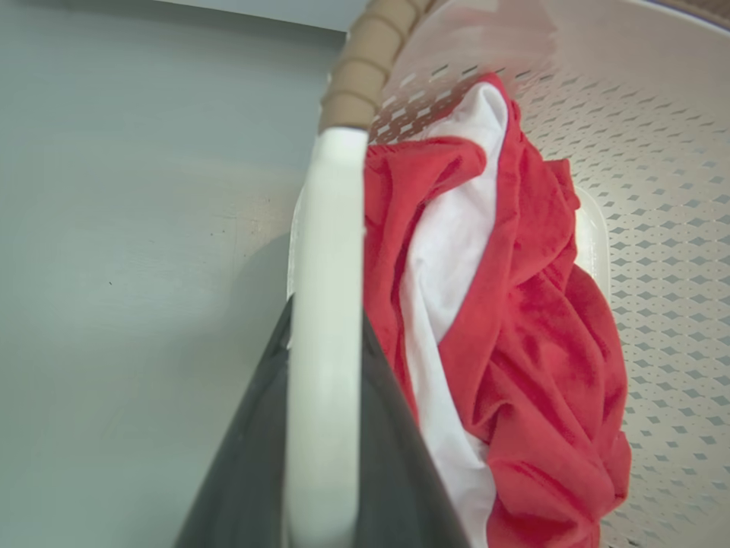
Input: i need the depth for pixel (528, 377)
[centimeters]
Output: 14.9
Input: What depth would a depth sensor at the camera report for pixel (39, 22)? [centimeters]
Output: 20.9
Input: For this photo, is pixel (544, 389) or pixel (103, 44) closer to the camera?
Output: pixel (544, 389)
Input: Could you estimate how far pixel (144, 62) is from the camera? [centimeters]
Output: 23.4
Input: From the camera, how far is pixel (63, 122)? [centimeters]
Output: 21.3
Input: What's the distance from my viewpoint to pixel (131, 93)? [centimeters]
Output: 22.9
